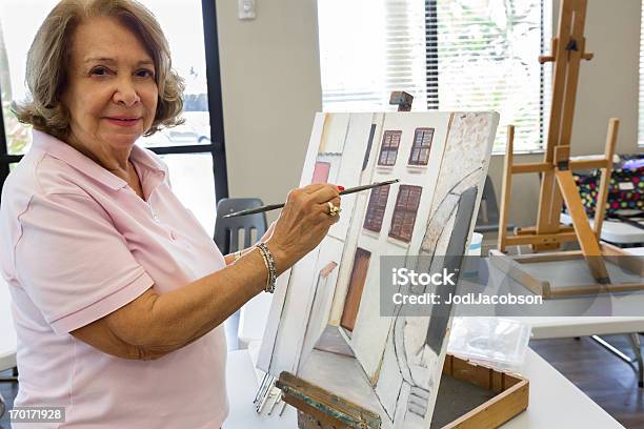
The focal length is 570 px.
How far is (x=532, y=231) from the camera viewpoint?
7.82 ft

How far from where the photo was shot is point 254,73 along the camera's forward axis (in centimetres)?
382

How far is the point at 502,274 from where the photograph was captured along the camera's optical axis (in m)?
2.12

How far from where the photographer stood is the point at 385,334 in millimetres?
1020

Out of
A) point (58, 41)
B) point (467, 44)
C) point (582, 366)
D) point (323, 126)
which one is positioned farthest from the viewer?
point (467, 44)

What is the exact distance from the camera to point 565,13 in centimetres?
220

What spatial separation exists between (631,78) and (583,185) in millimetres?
1140

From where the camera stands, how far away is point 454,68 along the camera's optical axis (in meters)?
4.12

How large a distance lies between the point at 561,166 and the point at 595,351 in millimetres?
1311

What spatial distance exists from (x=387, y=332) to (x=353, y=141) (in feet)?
1.46

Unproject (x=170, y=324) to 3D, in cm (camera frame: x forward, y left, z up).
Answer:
(82, 22, -16)

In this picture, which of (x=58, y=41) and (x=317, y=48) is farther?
(x=317, y=48)

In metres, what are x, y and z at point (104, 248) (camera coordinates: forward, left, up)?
(0.83, 0.32, -0.05)

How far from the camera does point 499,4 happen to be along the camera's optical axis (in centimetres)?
405

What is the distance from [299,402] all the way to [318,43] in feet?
10.3

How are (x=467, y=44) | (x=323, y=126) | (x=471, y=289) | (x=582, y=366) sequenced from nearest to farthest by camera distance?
(x=323, y=126) → (x=471, y=289) → (x=582, y=366) → (x=467, y=44)

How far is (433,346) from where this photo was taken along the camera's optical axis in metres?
0.92

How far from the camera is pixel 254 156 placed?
3926 millimetres

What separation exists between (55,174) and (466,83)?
371 cm

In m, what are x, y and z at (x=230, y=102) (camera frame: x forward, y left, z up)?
(3.85, 0.62, 0.76)

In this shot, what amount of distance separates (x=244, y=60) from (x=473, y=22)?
1.66m

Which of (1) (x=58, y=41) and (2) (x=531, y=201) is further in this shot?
(2) (x=531, y=201)
